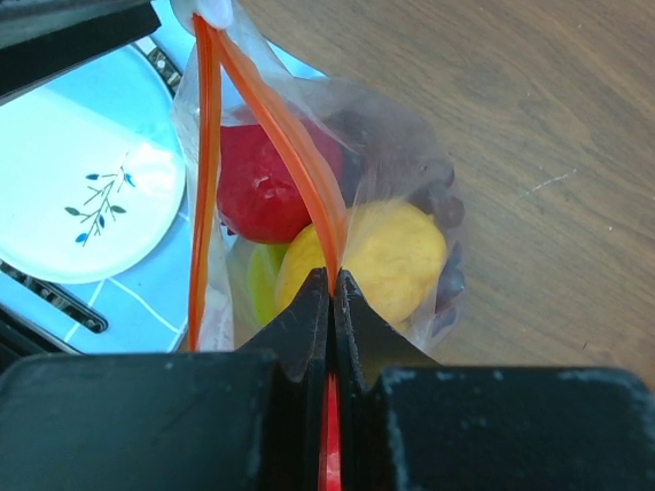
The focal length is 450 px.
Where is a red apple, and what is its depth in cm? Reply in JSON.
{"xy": [262, 205], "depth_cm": 22.3}
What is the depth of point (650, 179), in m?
0.332
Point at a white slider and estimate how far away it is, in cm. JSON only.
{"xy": [208, 1], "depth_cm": 11.3}
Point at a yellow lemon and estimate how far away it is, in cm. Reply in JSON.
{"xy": [397, 248], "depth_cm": 21.3}
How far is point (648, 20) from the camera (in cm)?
31.7
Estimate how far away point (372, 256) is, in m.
0.208
